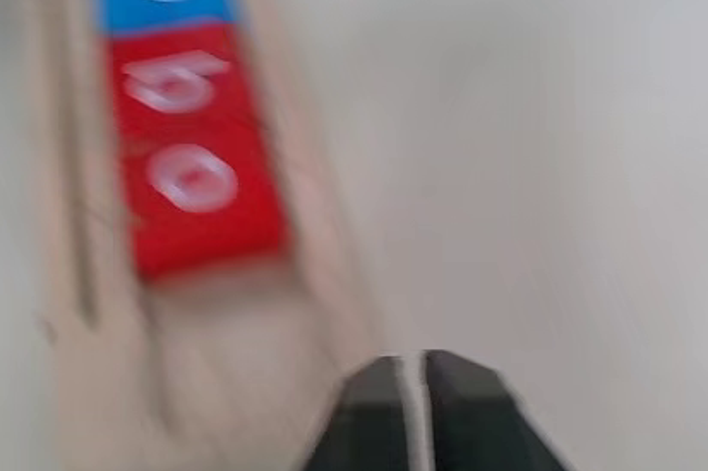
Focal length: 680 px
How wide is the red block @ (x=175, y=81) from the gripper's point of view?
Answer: Just about 2.8 centimeters.
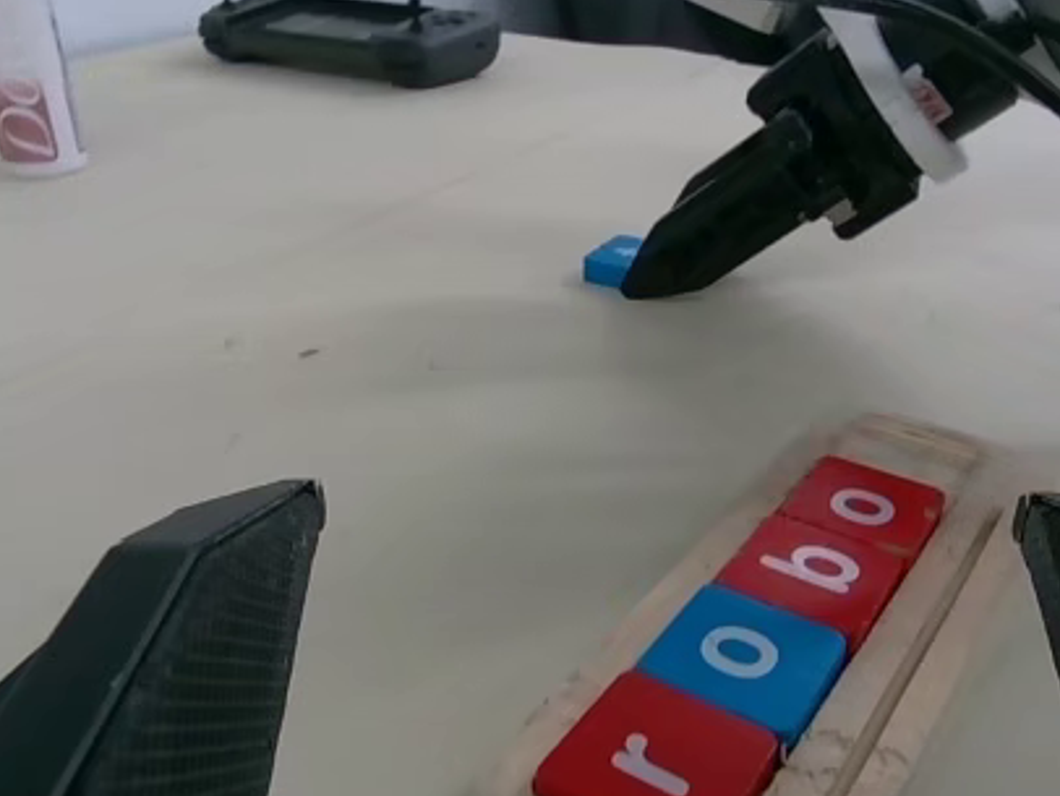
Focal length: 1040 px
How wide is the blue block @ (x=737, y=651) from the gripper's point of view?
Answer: Just about 3.4 centimeters.
